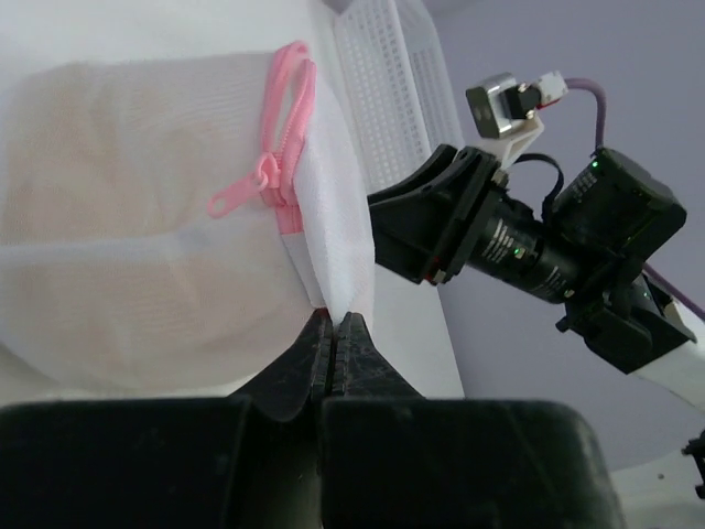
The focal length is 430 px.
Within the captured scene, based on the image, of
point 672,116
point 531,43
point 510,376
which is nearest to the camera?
point 672,116

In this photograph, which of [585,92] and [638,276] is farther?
[585,92]

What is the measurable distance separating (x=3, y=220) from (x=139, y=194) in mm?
57

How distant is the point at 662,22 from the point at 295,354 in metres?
0.829

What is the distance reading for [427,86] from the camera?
0.772 m

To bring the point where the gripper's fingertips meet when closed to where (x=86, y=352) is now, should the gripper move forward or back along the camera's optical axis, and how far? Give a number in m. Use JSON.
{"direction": "forward", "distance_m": 0.055}

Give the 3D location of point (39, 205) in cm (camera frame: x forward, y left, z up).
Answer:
(19.9, 14.8, 3.0)

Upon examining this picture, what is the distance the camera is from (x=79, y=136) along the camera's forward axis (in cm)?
21.7

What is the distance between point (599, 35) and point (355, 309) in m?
0.774

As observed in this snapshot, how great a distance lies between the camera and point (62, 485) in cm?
3.0

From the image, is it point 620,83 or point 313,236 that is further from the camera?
point 620,83

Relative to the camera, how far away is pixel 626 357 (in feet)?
1.077

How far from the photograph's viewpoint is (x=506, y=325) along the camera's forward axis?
0.832m

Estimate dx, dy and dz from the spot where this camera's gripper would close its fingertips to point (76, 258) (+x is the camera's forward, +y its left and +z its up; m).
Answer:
(0.038, 0.117, 0.022)

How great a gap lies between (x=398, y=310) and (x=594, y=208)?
1.223 feet

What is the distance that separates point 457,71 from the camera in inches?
30.77

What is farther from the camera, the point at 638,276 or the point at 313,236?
the point at 638,276

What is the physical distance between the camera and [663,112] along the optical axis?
668 mm

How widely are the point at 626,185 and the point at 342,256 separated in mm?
219

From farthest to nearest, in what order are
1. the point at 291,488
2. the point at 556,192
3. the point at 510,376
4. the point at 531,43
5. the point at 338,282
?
the point at 510,376 → the point at 531,43 → the point at 556,192 → the point at 338,282 → the point at 291,488

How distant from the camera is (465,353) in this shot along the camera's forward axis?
87.3 cm

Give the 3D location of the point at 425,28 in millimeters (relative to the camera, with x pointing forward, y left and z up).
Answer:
(754, -124, 428)

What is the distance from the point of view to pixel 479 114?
296 mm

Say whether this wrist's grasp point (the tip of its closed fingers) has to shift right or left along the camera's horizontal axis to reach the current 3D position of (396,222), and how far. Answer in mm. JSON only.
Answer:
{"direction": "right", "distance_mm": 32}

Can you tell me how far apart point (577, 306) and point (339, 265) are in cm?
24.8

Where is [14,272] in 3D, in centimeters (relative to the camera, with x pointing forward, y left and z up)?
(18.4, 14.7, -0.1)

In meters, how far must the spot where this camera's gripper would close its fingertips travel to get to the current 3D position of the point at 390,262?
0.146
